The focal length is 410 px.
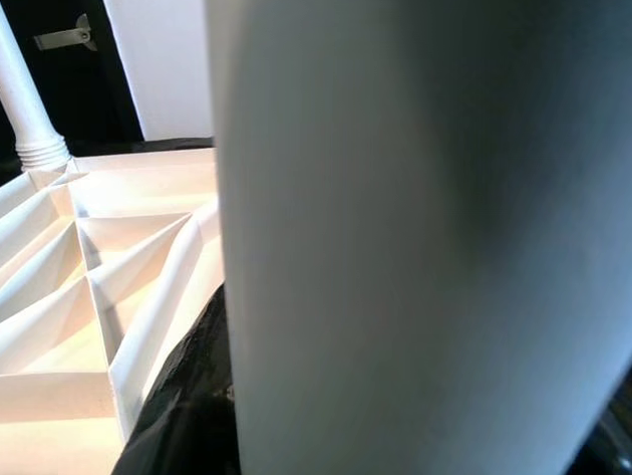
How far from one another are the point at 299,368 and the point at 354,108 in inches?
1.54

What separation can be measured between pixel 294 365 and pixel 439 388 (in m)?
0.022

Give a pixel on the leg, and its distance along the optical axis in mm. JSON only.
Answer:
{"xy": [415, 236], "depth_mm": 53}

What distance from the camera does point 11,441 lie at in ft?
0.581

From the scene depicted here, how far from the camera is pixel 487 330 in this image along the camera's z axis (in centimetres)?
5.6

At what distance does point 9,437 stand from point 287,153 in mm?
208

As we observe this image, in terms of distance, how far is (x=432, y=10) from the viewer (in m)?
0.044

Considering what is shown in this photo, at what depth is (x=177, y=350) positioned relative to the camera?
0.074 meters

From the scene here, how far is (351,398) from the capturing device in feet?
0.206

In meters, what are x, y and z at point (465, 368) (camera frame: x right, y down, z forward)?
(0.022, 0.019, 0.059)

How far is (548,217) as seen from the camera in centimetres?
5.1

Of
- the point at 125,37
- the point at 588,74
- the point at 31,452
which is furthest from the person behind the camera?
the point at 125,37

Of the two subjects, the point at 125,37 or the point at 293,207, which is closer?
the point at 293,207

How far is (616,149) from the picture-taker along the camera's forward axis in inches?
1.88

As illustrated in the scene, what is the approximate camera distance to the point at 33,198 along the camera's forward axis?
0.364 m

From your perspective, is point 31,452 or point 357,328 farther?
point 31,452

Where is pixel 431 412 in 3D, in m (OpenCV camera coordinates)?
(0.018, 0.027, 0.062)

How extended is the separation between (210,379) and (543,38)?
0.065 metres
